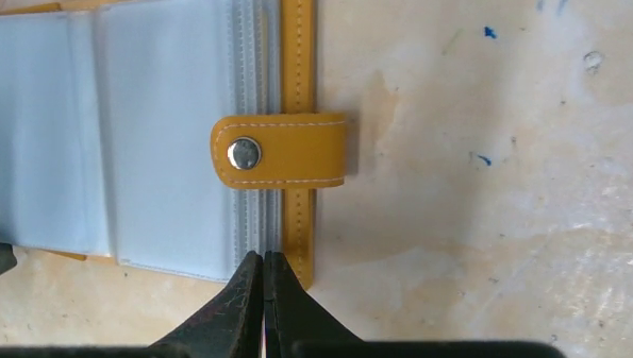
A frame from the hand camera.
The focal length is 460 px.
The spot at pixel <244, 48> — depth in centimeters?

Roughly 14.0 centimeters from the viewpoint.

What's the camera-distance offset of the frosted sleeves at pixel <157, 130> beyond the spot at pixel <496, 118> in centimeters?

The frosted sleeves at pixel <157, 130> sits 2.3 centimeters further back.

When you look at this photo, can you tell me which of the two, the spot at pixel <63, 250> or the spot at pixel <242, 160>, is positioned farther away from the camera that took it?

It would be the spot at pixel <63, 250>.

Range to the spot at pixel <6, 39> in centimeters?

Approximately 16.9 centimeters.

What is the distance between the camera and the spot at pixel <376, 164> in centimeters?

I'd say 14.4 centimeters.

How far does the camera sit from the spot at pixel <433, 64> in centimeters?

13.5 centimeters from the camera.

